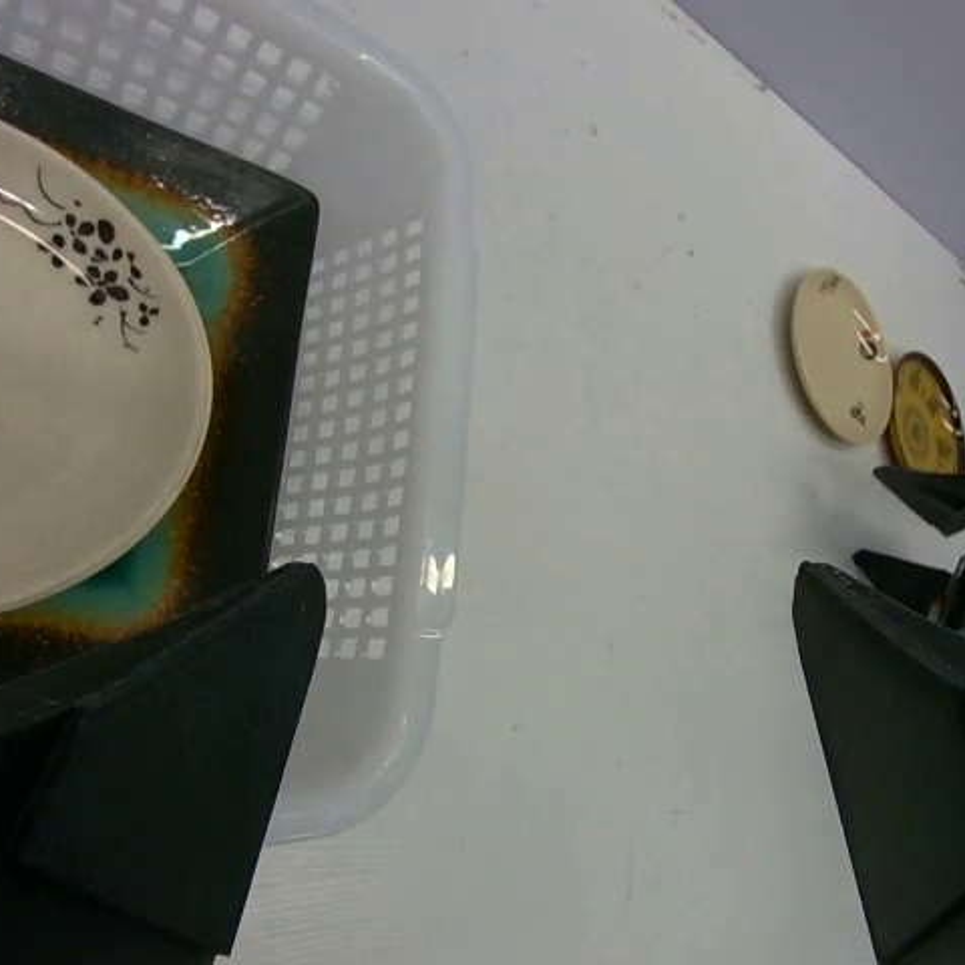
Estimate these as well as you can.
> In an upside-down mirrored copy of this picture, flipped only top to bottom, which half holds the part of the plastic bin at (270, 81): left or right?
Left.
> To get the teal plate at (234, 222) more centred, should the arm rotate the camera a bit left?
Yes.
